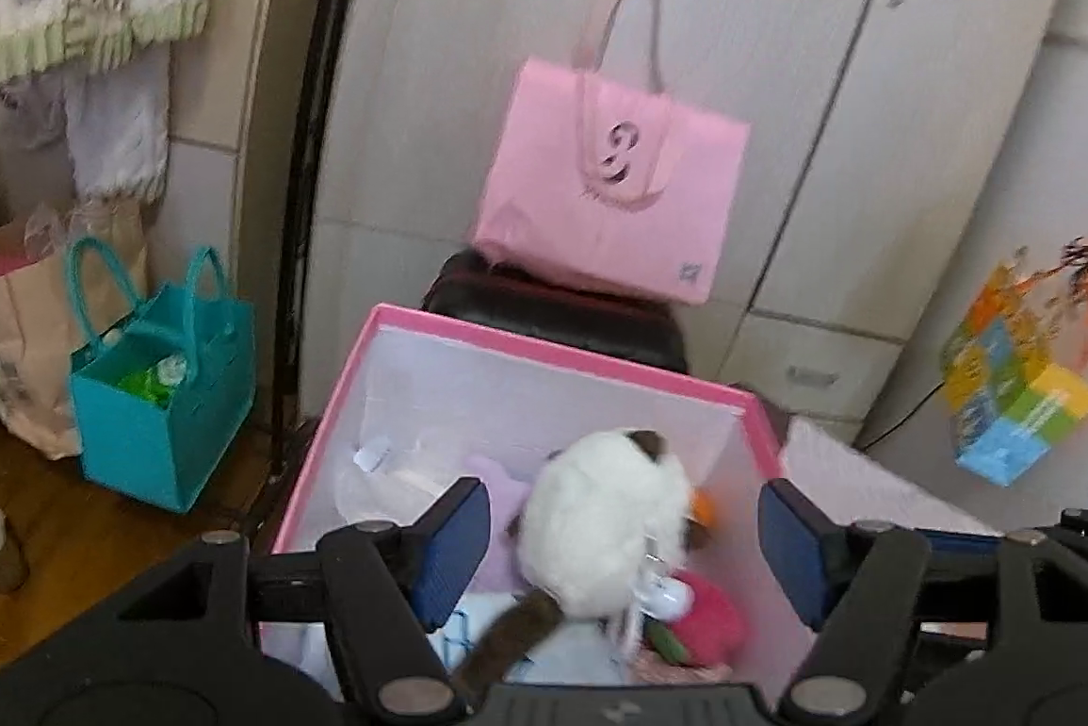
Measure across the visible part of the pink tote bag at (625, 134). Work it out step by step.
Physical span ≈ 30.9 cm
Endpoints: (510, 104), (739, 164)
Apparent span = sqrt((739 - 510)^2 + (164 - 104)^2) = 237 px
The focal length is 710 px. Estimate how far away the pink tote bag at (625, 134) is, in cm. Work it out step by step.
Depth = focal length * physical span / apparent span = 710 * 30.9 / 237 = 92.6 cm
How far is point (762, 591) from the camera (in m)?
0.307
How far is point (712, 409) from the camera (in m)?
0.374
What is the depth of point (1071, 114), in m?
0.934
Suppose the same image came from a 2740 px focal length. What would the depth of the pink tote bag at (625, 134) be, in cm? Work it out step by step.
Depth = focal length * physical span / apparent span = 2740 * 30.9 / 237 = 357.2 cm
